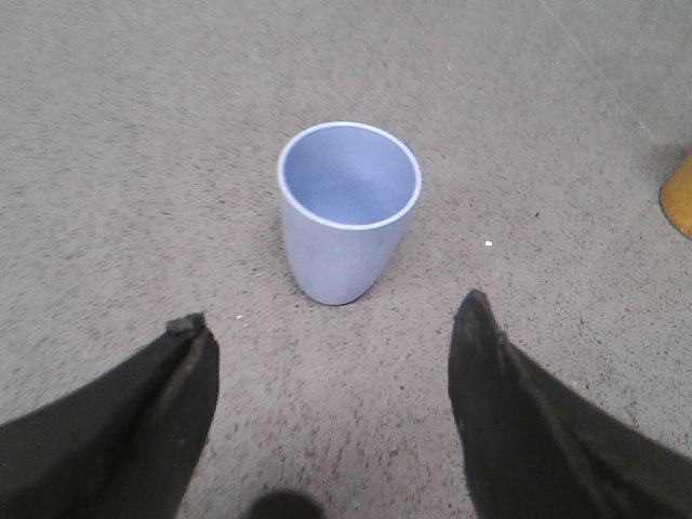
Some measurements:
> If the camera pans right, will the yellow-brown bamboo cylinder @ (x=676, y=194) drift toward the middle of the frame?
yes
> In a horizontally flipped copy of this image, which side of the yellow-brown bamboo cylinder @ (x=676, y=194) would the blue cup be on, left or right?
right
